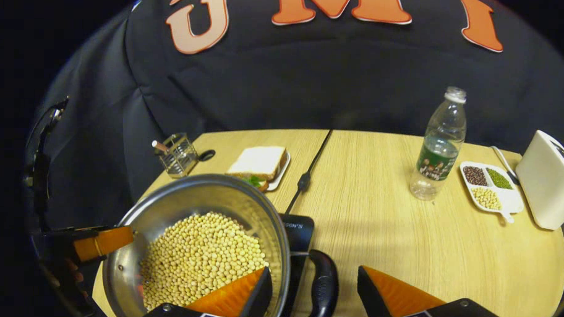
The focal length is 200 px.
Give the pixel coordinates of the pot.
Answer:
(187, 198)

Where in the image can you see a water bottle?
(440, 143)

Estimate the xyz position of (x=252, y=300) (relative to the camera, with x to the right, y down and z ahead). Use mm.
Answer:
(-21, 88, 82)

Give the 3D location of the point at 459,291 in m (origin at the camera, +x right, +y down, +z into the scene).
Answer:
(0.252, 0.211, 0.126)

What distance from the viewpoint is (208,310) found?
0.068 m

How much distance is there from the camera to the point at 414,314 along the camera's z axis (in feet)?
0.147

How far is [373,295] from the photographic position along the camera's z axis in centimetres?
8.0

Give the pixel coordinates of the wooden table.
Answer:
(410, 244)

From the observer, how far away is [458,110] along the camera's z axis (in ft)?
0.611

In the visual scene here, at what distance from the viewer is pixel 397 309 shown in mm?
56

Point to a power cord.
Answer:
[311, 164]

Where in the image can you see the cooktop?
[300, 232]

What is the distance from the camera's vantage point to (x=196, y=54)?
1.738 ft

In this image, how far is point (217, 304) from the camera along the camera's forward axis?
76 millimetres

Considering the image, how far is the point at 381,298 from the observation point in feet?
0.233

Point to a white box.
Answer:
(548, 179)
